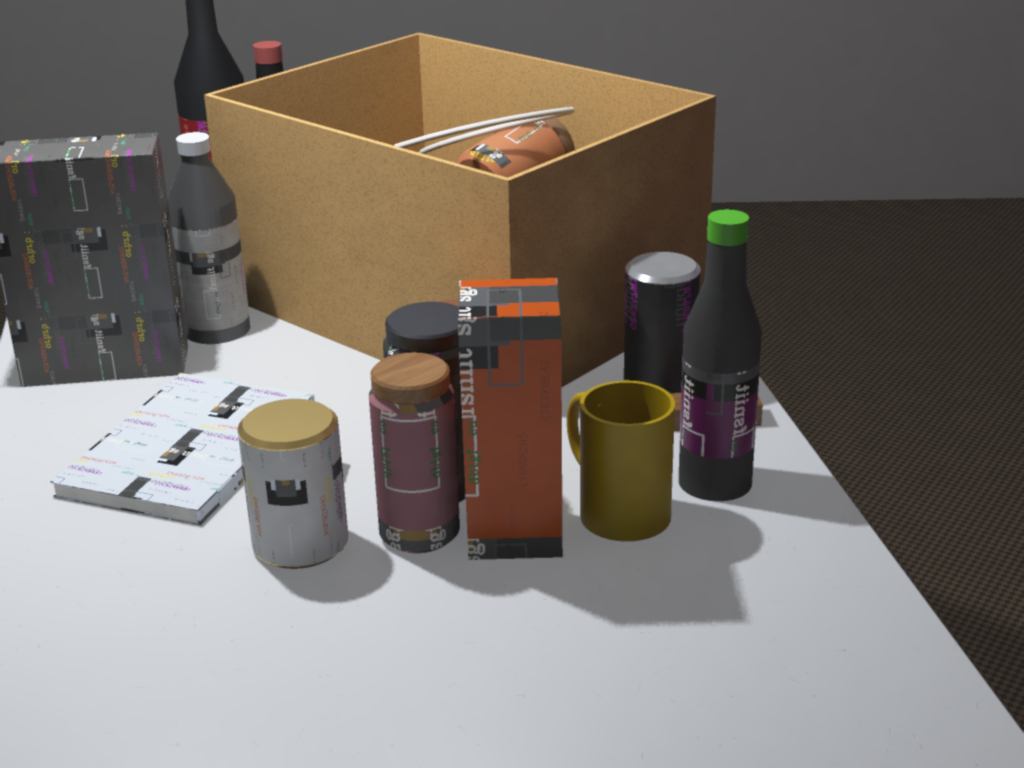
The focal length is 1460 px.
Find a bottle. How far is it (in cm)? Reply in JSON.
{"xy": [720, 370], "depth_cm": 111.3}
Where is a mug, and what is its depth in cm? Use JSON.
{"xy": [624, 458], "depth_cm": 108.5}
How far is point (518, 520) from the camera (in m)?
1.086
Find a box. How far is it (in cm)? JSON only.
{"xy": [89, 260], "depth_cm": 132.0}
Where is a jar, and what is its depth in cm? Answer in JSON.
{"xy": [414, 452], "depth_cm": 106.3}
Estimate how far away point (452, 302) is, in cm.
125.3
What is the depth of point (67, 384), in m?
1.372
